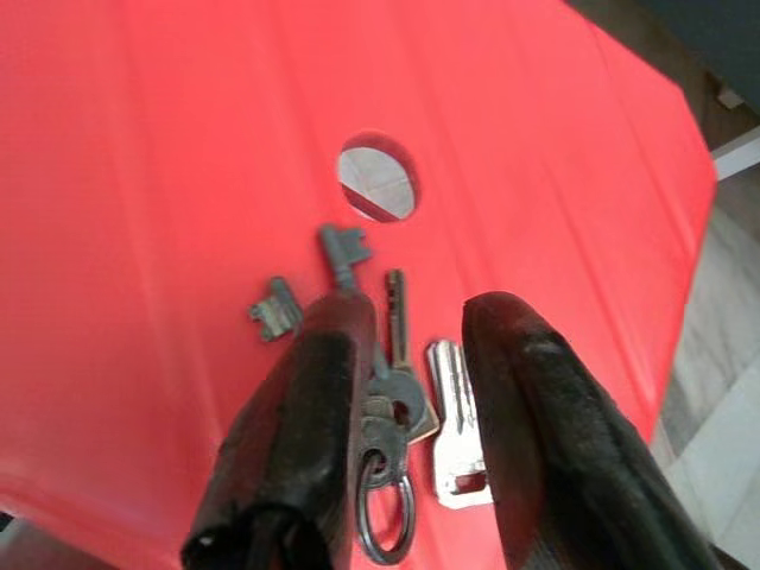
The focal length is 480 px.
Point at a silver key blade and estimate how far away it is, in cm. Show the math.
Position in the image: (463, 487)
Endpoints: (436, 342), (466, 506)
Apparent span = sqrt((466 - 436)^2 + (506 - 342)^2) = 167 px
Real span ≈ 4.6 cm
Distance from the camera = focal length * real span / apparent span = 480 * 4.6 / 167 = 13.2 cm
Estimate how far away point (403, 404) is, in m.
0.132
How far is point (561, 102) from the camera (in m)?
0.190
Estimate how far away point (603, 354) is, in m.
0.173
